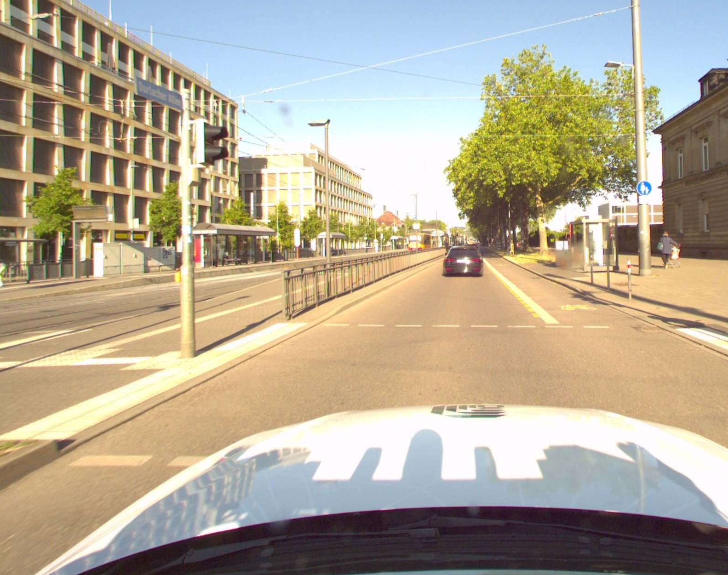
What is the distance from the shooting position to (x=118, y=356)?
7.13m

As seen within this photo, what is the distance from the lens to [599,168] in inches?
1215

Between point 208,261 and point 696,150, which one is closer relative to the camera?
point 696,150

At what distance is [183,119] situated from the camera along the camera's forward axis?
6334 millimetres

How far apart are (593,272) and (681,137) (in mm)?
16766

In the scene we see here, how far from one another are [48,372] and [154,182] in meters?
55.6

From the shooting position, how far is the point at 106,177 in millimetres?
50305

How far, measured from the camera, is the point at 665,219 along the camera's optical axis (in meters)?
29.4

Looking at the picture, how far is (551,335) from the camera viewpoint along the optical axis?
6.87m

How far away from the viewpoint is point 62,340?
915 cm

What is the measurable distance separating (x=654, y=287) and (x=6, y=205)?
47.0m

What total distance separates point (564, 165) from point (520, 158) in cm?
539

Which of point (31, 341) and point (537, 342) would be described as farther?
point (31, 341)

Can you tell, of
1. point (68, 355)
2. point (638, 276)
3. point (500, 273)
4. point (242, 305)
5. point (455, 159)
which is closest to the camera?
point (68, 355)

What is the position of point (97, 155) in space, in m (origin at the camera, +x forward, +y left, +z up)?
(49.34, 25.06, 13.08)

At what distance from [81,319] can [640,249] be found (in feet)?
124

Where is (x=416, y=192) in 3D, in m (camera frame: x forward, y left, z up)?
(28.51, -3.63, 6.06)

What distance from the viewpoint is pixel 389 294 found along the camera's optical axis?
1350 centimetres

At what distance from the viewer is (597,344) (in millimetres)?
6207

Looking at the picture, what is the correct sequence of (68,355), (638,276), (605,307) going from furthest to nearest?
(638,276)
(605,307)
(68,355)

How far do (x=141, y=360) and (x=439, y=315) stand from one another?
5.09 meters

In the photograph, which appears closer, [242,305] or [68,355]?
[68,355]

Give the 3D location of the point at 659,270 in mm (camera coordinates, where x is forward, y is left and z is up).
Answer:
(16871, -12613, 568)
